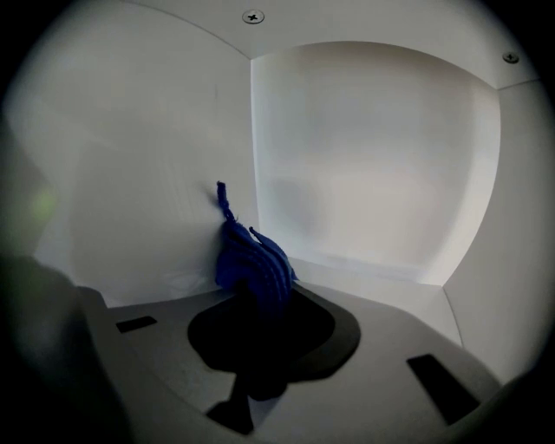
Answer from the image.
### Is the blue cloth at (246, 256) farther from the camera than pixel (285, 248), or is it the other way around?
pixel (285, 248)

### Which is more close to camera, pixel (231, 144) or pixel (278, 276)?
pixel (278, 276)

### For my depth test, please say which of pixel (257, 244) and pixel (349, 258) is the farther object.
pixel (349, 258)

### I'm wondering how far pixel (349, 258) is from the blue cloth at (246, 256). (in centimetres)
12.3 centimeters

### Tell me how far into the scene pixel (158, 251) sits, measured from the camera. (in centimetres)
6.6 centimeters

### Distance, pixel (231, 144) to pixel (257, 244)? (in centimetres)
9.6 centimeters

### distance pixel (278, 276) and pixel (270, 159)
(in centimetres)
12.2 centimeters

